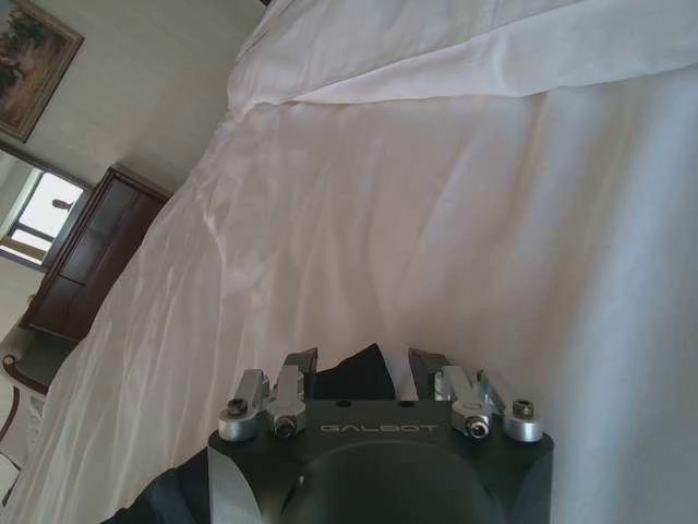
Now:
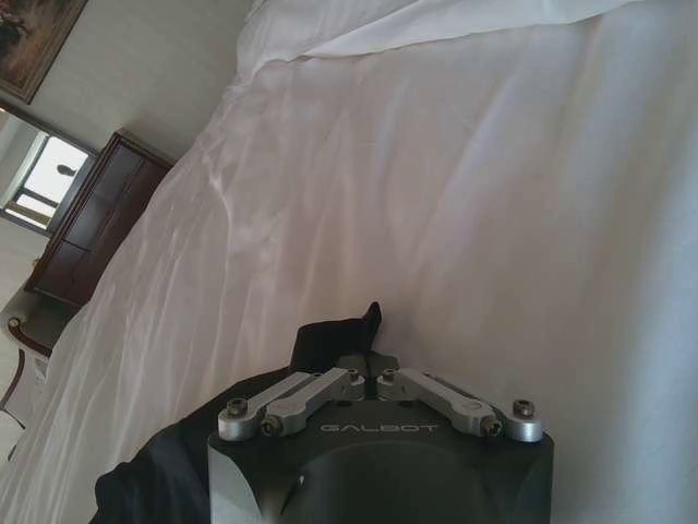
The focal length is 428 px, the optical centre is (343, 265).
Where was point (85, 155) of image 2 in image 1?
[80, 190]
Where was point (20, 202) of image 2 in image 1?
[15, 237]
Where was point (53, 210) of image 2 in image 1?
[49, 244]
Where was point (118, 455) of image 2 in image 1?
[116, 502]
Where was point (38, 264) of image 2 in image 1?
[34, 300]
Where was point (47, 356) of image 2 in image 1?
[44, 393]
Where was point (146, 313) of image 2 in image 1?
[144, 353]
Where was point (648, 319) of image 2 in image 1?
[584, 375]
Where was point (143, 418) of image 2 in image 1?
[142, 461]
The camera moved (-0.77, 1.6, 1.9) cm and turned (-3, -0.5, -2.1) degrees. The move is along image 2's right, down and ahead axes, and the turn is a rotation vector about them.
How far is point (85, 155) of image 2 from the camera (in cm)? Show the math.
Same point in image 1: (80, 190)
Lens distortion: small
Without the rotation = (80, 190) rotated by (3, 0.5, 2.1) degrees = (86, 158)
Shift in y = 158 − 155 = 3 px, too small to triangulate
Depth ≈ 289.4 cm
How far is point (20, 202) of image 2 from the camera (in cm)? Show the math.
Same point in image 1: (15, 237)
Lens distortion: small
Without the rotation = (15, 237) rotated by (3, 0.5, 2.1) degrees = (21, 203)
Shift in x = 21 − 20 = 1 px, too small to triangulate
Depth ≈ 284.0 cm
